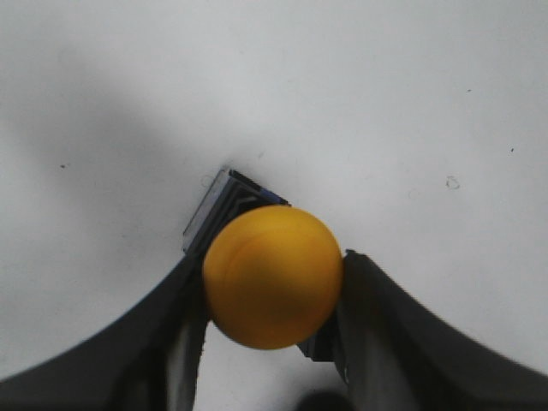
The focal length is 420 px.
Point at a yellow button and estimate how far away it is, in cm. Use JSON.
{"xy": [272, 265], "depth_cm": 11.3}
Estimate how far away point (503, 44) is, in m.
0.213
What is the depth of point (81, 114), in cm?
16.0
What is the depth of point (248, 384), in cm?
20.3
